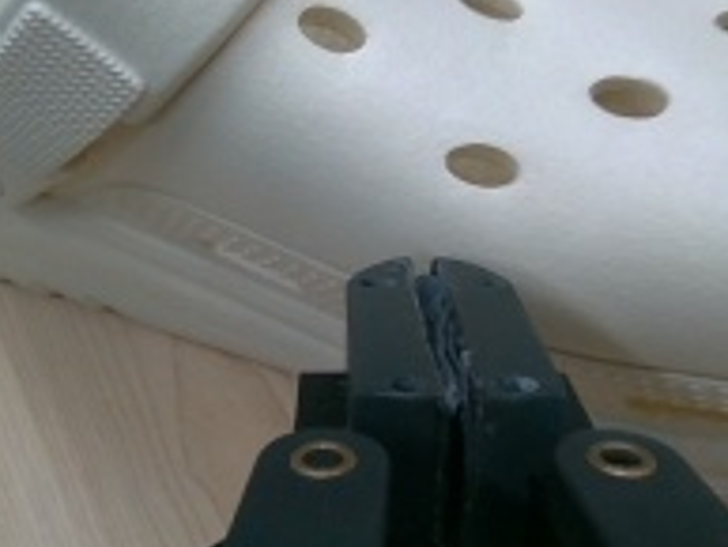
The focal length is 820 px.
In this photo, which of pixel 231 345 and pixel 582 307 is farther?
pixel 231 345

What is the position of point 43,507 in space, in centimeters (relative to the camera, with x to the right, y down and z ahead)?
(-6.6, 4.8, 16.6)

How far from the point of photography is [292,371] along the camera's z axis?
0.168m

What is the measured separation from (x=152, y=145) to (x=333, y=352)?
1.96 inches

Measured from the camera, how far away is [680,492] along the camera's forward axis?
67 mm

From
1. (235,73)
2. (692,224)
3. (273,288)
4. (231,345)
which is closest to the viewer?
(692,224)

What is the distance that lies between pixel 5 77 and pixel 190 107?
1.11 inches

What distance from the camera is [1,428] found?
17.8 centimetres

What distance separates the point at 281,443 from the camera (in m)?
0.074

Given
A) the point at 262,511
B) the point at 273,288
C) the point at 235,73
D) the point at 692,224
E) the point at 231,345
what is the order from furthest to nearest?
the point at 231,345 → the point at 273,288 → the point at 235,73 → the point at 692,224 → the point at 262,511

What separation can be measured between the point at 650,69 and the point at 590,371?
0.145ft

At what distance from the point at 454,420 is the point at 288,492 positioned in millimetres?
21

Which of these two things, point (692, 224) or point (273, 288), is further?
point (273, 288)

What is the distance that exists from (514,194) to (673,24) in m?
0.047

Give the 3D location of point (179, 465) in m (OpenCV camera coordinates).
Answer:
(-0.037, 0.039, 0.164)

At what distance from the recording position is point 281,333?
0.161 m

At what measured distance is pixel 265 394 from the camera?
169 mm

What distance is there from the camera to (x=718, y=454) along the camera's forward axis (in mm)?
112

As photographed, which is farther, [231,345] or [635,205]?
[231,345]

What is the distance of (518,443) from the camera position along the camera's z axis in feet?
0.252

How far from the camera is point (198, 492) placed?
160mm

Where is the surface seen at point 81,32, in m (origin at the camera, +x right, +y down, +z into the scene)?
(-0.039, -0.033, 0.112)
